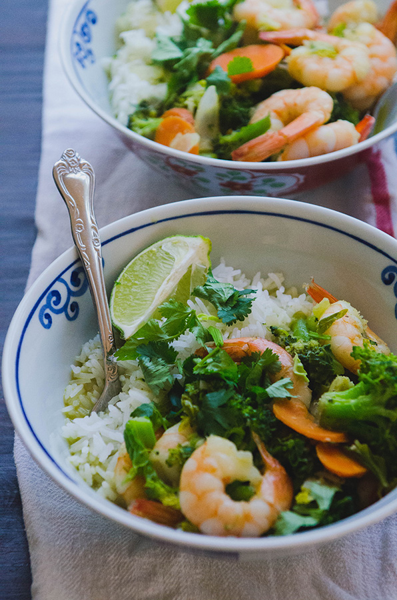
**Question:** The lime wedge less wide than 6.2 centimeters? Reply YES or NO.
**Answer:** YES

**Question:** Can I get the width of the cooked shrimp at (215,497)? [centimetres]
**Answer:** Around 4.3 centimeters

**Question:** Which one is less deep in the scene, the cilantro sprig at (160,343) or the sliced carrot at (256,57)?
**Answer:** The cilantro sprig

